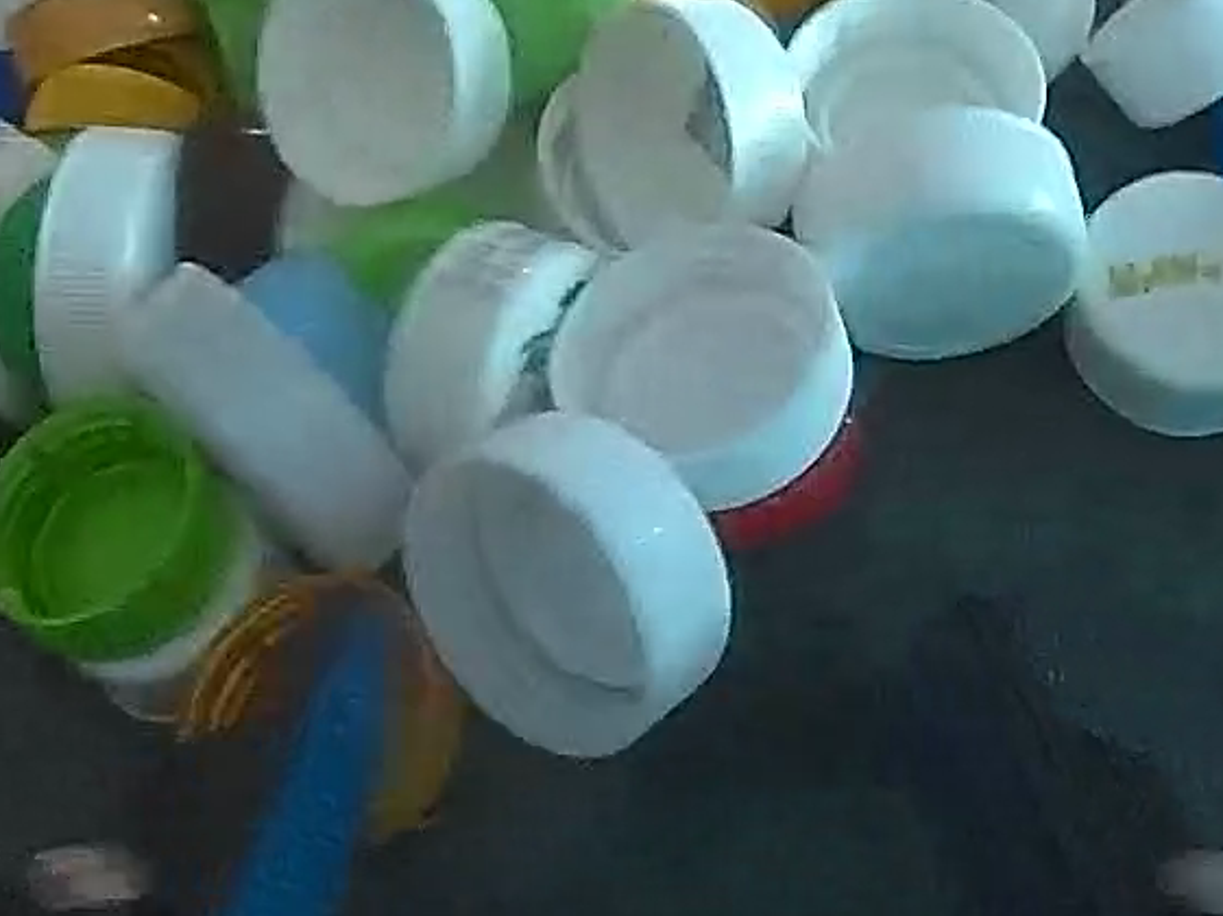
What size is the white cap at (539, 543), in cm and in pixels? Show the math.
Actual span ≈ 3.1 cm
Opposite edges: (470, 450), (667, 714)
Span in the image = √((667 − 470)² + (714 − 450)²) = 329 px
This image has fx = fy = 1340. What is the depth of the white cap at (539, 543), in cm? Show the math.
Depth = focal length × actual span / span in the image = 1340 × 3.1 / 329 = 12.6 cm
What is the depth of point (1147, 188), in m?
0.148
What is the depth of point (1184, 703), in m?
0.122
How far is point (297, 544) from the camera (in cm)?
13.7
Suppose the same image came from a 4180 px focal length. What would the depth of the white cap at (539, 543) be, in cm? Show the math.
Depth = focal length × actual span / span in the image = 4180 × 3.1 / 329 = 39.4 cm
